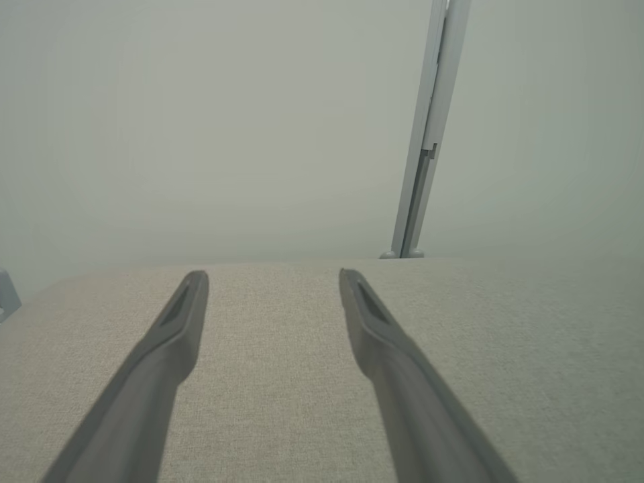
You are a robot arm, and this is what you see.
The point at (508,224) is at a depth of 89.7 cm.
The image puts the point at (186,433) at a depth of 23.6 cm.
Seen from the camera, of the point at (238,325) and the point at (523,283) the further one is the point at (523,283).
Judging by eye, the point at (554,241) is 93.6 cm from the camera.
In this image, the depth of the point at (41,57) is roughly 54.1 cm.
